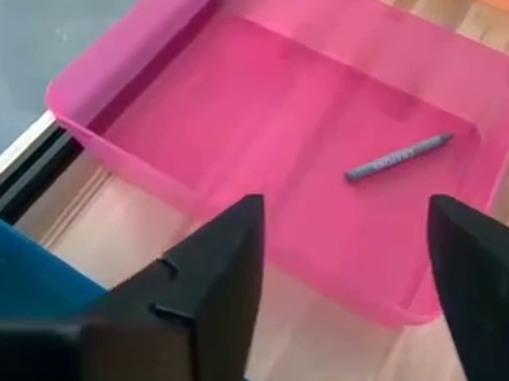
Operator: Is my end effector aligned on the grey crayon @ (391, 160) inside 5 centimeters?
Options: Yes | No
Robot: No
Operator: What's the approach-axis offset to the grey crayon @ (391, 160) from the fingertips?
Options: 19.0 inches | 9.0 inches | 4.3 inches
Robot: 9.0 inches
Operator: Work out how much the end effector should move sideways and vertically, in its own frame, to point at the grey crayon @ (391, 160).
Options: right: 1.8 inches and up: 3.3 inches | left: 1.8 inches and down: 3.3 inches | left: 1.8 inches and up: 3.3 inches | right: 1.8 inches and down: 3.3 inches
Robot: right: 1.8 inches and down: 3.3 inches
